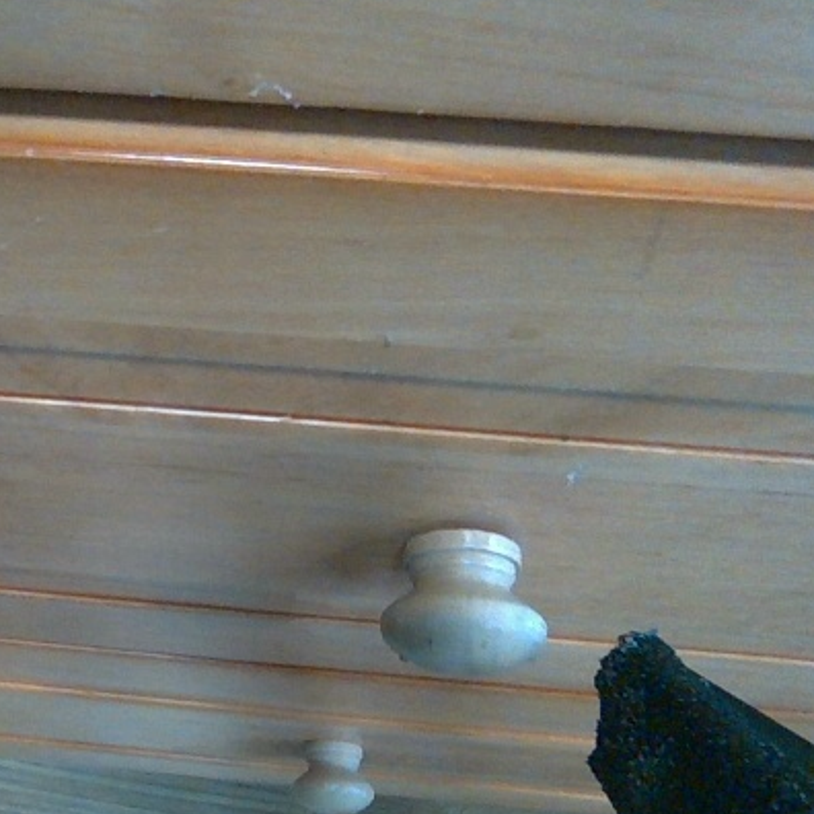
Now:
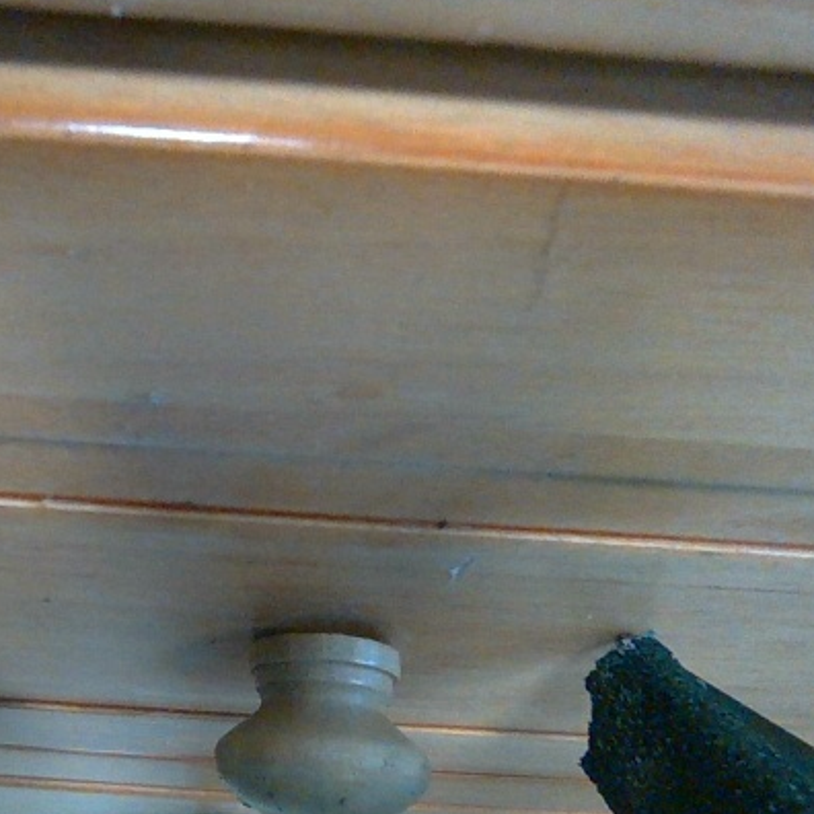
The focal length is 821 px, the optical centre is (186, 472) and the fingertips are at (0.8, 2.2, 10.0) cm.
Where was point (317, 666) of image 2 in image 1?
[462, 553]
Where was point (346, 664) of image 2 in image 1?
[483, 552]
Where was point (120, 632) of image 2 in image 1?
[302, 532]
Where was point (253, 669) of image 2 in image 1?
[408, 561]
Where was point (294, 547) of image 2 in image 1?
[454, 455]
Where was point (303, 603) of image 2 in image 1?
[452, 504]
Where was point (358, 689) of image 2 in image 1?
[492, 571]
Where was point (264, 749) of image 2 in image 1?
[415, 611]
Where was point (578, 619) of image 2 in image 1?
[662, 522]
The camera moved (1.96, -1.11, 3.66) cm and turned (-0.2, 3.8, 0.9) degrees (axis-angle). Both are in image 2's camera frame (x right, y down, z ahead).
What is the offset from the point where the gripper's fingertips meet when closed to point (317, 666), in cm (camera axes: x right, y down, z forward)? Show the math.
In image 1: (462, 553)
Lens distortion: small
Corrected for the turn = (462, 553) rotated by (0.2, -3.8, -0.9) degrees = (404, 545)
Shift in y = 545 − 666 = -121 px
Pixels from centre = 545 − 472 = 73 px
Depth = (focal length × move down − pixels from centre × move ahead) ÷ shift = (821 × (-1.11) − 73 × 3.66) ÷ (-121) = (-911.31 − 267.18) ÷ (-121) = -1178.49 ÷ (-121) = 9.7 cm
Right of the camera = (x − centre x) × depth ÷ focal length = (317 − 186) × 9.7 ÷ 821 = 1.5 cm
Down from the camera = (y − centre y) × depth ÷ focal length = (666 − 472) × 9.7 ÷ 821 = 2.3 cm
From the fingertips = (right, down, depth) − fingertips = (1.5, 2.3, 9.7) − (0.8, 2.2, 10.0) = (0.7, 0.1, -0.3) cm
If I closed now, would that point be between the fingertips? yes
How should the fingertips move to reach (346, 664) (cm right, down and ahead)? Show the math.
In image 1: (483, 552)
Lens distortion: small
Corrected for the turn = (483, 552) rotated by (0.2, -3.8, -0.9) degrees = (424, 543)
Shift in y = 543 − 664 = -121 px
Pixels from centre = 543 − 472 = 71 px
Depth = (focal length × move down − pixels from centre × move ahead) ÷ shift = (821 × (-1.11) − 71 × 3.66) ÷ (-121) = (-911.31 − 259.86) ÷ (-121) = -1171.17 ÷ (-121) = 9.7 cm
Right of the camera = (x − centre x) × depth ÷ focal length = (346 − 186) × 9.7 ÷ 821 = 1.9 cm
Down from the camera = (y − centre y) × depth ÷ focal length = (664 − 472) × 9.7 ÷ 821 = 2.3 cm
From the fingertips = (right, down, depth) − fingertips = (1.9, 2.3, 9.7) − (0.8, 2.2, 10.0) = (1.1, 0.1, -0.3) cm
If I closed now, would that point be between the fingertips? yes
